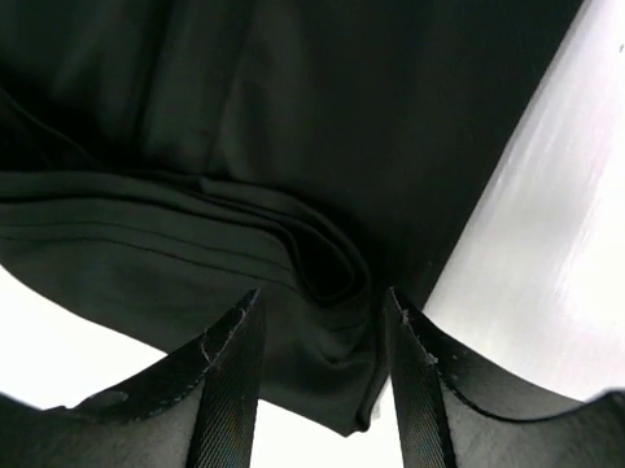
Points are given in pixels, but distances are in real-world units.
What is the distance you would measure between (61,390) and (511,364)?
0.660ft

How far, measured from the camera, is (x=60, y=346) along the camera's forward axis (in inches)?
9.23

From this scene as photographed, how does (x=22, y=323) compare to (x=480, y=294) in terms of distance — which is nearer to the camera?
(x=480, y=294)

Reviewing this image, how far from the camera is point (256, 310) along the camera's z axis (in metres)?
0.133

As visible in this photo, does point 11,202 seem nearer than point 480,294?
No

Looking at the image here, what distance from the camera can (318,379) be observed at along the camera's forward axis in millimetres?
183

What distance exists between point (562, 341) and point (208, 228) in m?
0.123

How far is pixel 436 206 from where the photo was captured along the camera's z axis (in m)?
0.159

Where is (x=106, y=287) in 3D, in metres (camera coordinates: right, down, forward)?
(-0.080, 0.021, 0.200)

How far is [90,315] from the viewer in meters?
0.205

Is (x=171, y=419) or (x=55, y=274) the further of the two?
(x=55, y=274)

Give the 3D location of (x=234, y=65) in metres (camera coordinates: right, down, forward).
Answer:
(-0.026, -0.056, 0.168)

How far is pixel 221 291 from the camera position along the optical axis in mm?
187

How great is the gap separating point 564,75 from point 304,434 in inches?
6.11

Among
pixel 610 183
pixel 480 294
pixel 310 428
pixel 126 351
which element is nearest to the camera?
pixel 610 183

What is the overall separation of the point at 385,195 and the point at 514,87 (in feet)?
0.162

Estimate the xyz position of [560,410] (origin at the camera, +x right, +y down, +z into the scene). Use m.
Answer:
(0.034, 0.024, 0.067)

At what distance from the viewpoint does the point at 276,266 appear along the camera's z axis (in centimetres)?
17.8

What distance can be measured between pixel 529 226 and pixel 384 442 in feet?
0.313

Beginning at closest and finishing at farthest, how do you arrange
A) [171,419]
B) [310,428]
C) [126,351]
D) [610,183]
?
[171,419], [610,183], [310,428], [126,351]

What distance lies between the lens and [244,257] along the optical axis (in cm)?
18.0

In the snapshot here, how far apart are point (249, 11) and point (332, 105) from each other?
4.1cm

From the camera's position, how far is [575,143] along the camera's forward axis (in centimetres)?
14.1
